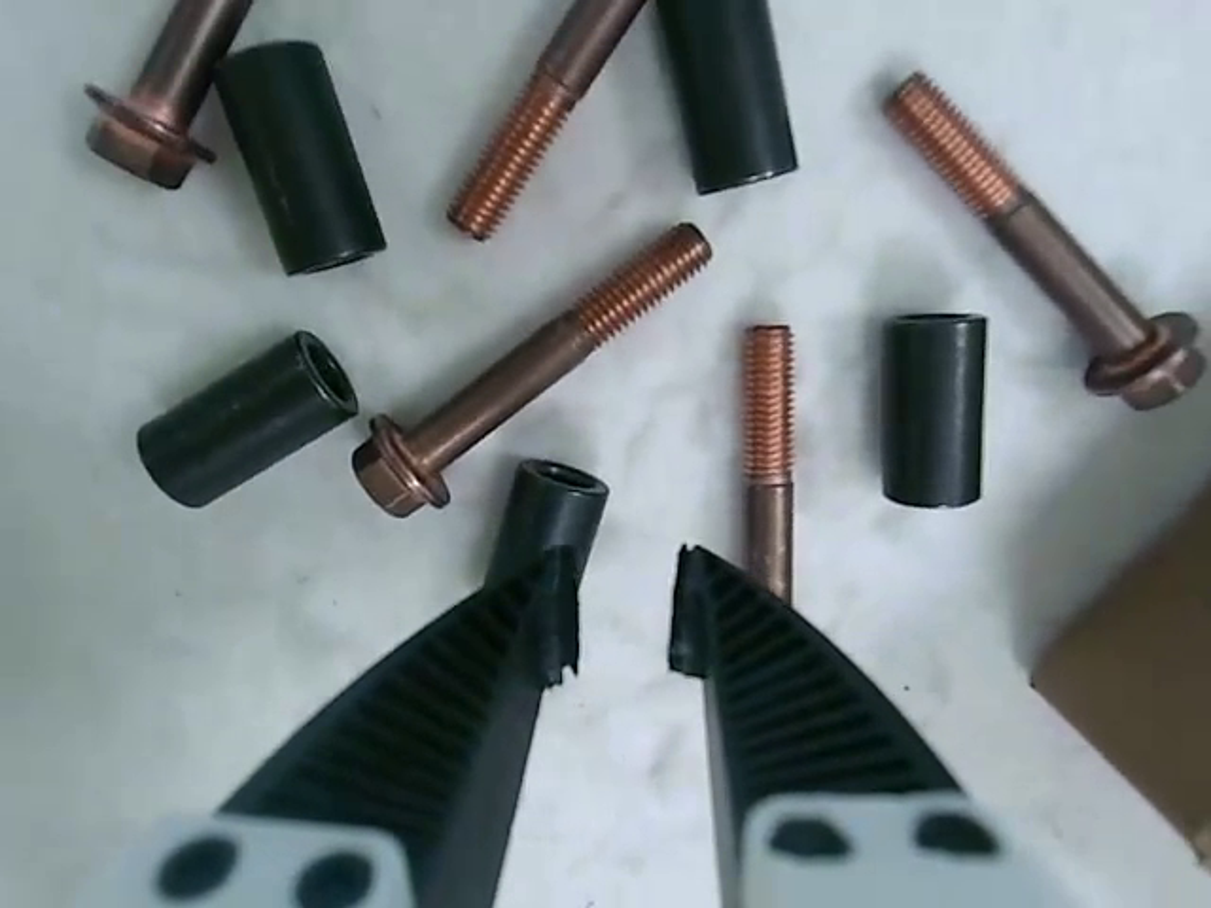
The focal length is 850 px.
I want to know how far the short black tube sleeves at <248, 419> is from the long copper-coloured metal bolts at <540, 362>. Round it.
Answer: About 0.05 meters.
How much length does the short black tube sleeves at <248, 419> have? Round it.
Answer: About 0.04 meters.
